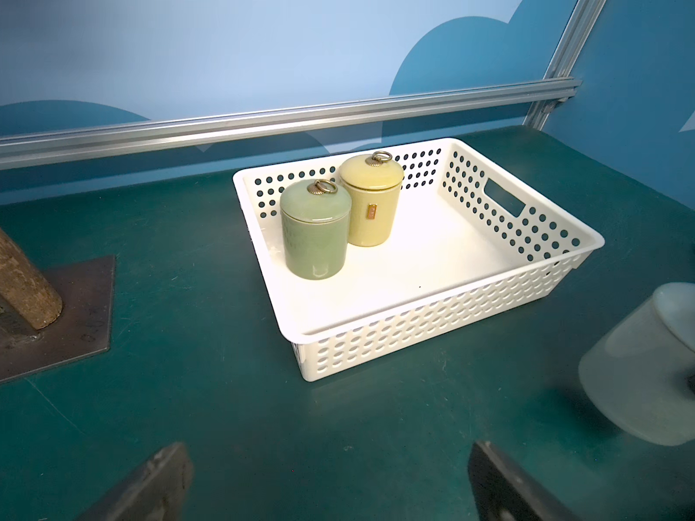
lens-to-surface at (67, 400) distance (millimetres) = 230
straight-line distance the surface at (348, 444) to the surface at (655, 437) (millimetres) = 219
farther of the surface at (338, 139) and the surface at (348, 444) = surface at (338, 139)
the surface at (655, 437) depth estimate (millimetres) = 211
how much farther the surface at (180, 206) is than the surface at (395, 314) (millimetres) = 197
